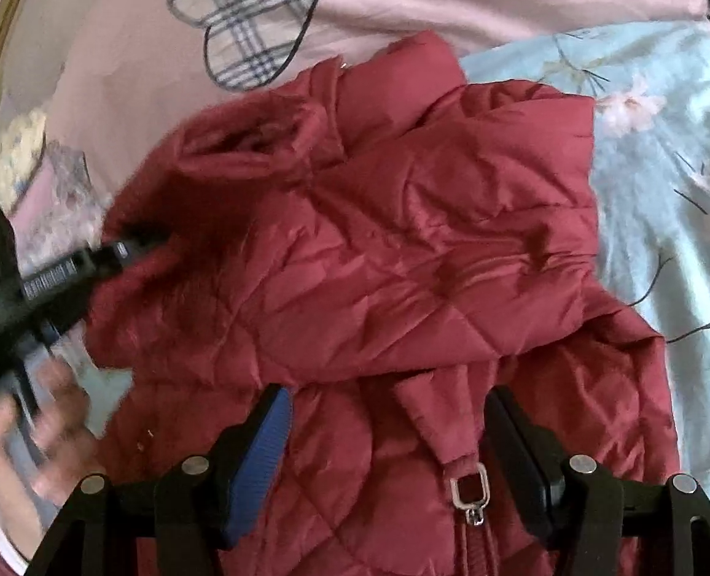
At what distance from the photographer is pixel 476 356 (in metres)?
0.176

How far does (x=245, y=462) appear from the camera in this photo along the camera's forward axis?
8.2 centimetres

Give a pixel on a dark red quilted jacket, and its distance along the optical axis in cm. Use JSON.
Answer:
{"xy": [408, 252], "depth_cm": 23.8}

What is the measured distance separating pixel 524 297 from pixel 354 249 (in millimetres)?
122

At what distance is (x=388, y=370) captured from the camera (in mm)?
200

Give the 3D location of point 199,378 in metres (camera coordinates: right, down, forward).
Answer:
(-0.129, 0.074, 0.289)

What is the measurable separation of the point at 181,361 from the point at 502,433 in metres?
0.286

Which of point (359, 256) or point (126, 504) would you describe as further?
point (359, 256)

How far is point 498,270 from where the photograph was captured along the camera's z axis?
197mm

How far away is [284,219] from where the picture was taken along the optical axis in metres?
0.267

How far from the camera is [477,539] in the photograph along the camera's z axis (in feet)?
0.442

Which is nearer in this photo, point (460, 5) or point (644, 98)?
point (644, 98)

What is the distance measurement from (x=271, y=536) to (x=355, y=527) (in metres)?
0.060

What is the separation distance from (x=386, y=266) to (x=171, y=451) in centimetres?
23.7

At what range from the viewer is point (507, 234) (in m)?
0.207

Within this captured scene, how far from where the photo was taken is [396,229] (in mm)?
244

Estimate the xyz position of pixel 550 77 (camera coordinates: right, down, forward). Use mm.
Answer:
(174, -195, 274)

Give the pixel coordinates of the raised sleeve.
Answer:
(230, 147)

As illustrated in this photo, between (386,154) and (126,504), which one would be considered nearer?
(126,504)
